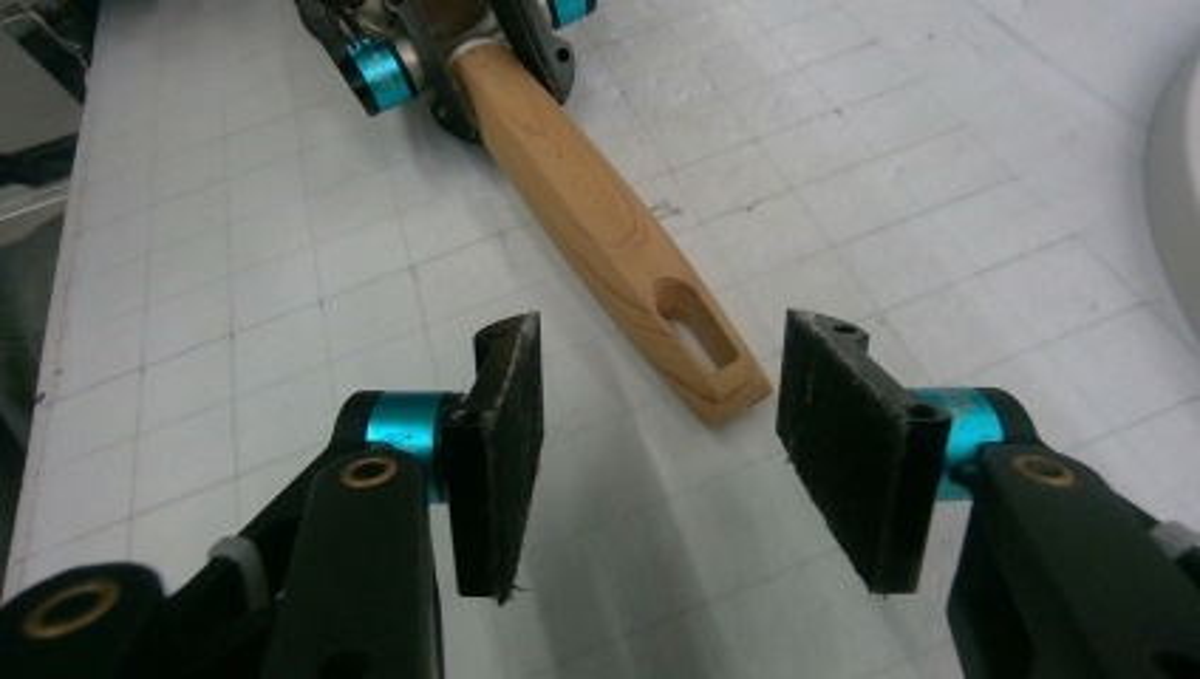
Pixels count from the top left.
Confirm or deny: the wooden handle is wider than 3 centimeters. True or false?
False.
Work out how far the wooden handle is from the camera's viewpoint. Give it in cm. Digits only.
12.8
